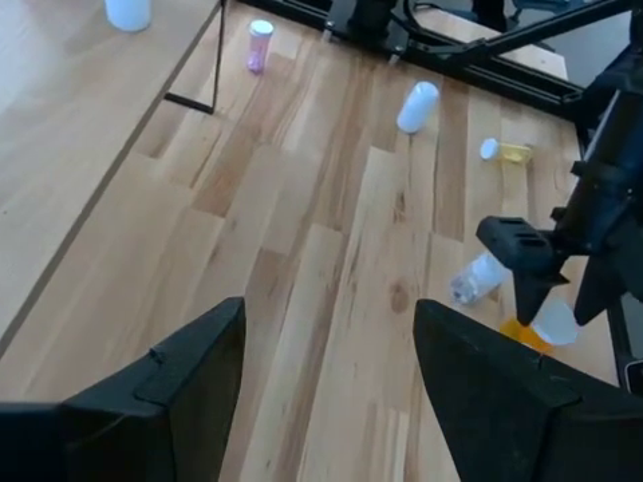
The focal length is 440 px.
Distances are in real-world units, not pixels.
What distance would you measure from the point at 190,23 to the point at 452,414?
0.379 metres

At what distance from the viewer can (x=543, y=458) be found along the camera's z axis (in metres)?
0.064

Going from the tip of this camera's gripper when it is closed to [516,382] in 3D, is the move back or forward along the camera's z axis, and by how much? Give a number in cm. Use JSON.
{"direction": "back", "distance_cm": 4.1}

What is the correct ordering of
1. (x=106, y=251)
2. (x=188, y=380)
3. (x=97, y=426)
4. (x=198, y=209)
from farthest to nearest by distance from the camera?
1. (x=198, y=209)
2. (x=106, y=251)
3. (x=188, y=380)
4. (x=97, y=426)

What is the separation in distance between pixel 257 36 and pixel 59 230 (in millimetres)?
390

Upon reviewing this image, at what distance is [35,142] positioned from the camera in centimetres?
26.7

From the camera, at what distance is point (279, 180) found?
0.493 meters

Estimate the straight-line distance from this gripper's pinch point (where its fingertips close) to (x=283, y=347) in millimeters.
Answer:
300

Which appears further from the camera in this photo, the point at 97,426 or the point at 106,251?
the point at 106,251

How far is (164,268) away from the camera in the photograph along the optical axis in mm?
403

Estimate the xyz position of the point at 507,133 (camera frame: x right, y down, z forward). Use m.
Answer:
(0.270, -0.158, 0.648)

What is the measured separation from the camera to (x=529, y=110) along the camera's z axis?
693mm

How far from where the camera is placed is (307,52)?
0.626 meters

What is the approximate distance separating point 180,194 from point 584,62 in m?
0.706

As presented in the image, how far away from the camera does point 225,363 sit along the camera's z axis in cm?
8.2

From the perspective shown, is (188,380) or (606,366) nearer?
(188,380)

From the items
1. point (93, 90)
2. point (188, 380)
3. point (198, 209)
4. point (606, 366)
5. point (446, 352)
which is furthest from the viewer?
point (606, 366)

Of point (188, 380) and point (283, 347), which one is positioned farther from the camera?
point (283, 347)

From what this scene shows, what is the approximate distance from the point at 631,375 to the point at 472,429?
0.489 m

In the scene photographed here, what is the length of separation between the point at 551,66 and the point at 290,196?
576 mm

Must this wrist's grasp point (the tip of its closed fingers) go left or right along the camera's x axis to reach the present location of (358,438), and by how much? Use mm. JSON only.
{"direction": "right", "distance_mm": 27}

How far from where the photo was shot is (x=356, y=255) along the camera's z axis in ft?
1.540

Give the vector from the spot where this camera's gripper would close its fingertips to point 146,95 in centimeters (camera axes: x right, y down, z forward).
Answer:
(-13.2, -12.6, 20.1)

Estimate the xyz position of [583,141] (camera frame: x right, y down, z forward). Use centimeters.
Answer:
(40.1, -15.3, 68.4)

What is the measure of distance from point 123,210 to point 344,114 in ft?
1.012

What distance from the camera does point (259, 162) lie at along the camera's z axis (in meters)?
0.498

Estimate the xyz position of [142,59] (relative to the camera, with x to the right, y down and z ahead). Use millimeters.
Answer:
(-139, -141, 328)
